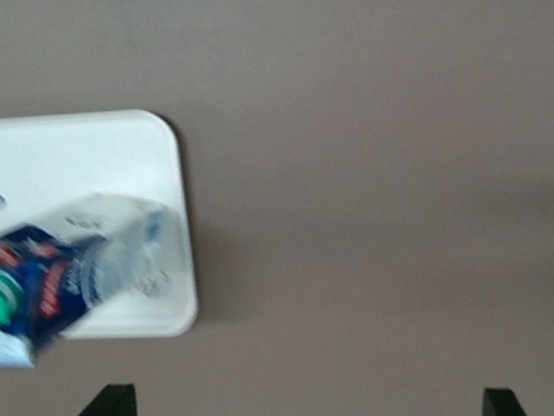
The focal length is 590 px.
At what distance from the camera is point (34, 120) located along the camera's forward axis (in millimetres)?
593

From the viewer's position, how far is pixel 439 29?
1.611ft

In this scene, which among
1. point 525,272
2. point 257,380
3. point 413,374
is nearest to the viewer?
point 525,272

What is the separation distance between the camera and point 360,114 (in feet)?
1.714

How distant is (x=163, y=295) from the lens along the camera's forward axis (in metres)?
0.597

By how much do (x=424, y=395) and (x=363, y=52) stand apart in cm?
33.1

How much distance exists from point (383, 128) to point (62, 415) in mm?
454

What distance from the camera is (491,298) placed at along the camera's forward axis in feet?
1.731

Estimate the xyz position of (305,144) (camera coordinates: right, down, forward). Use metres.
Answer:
(0.027, -0.058, 0.540)

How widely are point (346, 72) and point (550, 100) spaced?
180mm

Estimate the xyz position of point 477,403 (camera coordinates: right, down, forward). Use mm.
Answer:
(193, 189, 551)

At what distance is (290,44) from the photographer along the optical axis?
0.525m

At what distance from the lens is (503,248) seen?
516mm

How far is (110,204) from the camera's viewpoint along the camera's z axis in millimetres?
568

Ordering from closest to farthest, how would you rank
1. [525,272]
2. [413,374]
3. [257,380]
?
[525,272] < [413,374] < [257,380]

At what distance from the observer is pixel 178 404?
0.627 meters

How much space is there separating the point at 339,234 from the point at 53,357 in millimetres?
331

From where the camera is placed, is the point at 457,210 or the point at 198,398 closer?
the point at 457,210

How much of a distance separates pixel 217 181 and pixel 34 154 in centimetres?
18.3

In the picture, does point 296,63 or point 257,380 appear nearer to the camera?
point 296,63

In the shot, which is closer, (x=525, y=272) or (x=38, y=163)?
(x=525, y=272)

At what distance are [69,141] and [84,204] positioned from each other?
67 mm

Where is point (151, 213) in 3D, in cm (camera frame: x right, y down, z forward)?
(-11.6, 0.5, 57.3)
